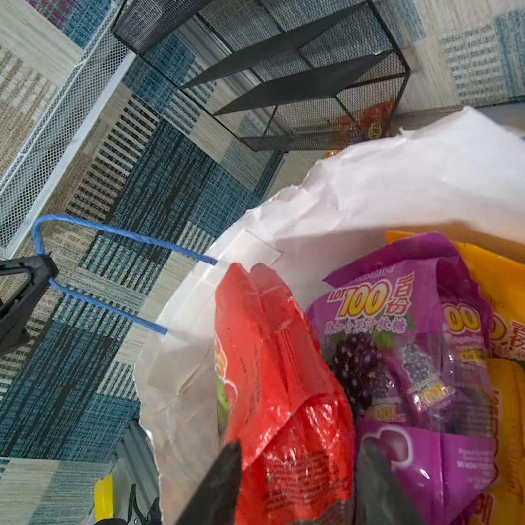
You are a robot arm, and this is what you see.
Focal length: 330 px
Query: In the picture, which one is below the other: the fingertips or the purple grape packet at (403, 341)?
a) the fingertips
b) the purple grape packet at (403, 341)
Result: a
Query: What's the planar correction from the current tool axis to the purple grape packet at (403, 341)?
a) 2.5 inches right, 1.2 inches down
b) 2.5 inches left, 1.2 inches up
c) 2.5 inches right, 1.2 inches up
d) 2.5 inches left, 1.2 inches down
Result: a
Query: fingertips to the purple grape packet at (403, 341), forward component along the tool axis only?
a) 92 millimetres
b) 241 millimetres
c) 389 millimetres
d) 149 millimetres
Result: a
